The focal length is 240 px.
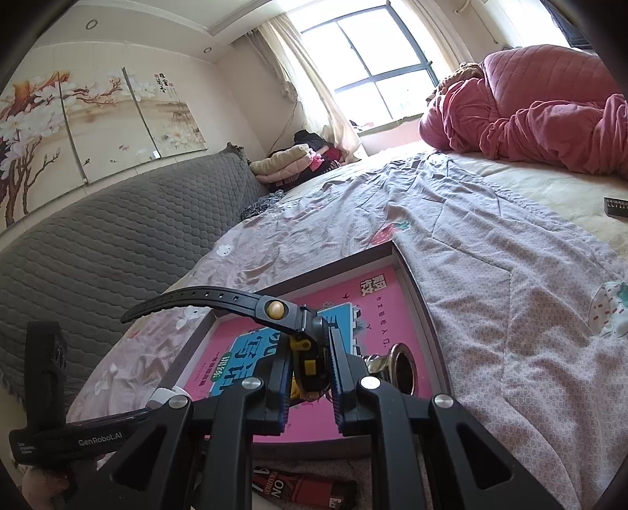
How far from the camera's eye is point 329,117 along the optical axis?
86.50 inches

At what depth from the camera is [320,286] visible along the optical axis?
1.048 feet

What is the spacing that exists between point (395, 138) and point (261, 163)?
5.247ft

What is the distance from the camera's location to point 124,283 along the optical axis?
694 millimetres

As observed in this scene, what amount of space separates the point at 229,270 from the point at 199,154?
1.524m

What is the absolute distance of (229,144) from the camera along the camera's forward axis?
1788 mm

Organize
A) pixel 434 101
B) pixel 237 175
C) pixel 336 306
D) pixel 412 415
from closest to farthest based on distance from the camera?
1. pixel 412 415
2. pixel 336 306
3. pixel 434 101
4. pixel 237 175

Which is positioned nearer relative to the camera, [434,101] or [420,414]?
[420,414]

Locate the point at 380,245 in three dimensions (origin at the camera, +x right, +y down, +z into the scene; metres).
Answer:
(0.084, -0.036, 0.285)

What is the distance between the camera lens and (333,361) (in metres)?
0.089

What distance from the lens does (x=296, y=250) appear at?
1.685 feet

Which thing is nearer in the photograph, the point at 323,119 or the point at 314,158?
the point at 314,158

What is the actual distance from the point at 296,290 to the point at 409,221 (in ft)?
0.727

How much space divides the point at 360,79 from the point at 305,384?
12.244ft

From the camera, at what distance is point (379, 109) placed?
8.846ft

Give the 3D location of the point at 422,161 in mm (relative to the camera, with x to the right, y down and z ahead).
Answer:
(345, -352, 630)

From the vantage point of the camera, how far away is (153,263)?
0.838 meters

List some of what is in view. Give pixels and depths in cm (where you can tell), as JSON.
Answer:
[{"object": "black-yellow watch", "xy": [306, 353], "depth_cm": 9.9}, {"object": "metal ring", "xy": [400, 370]}]
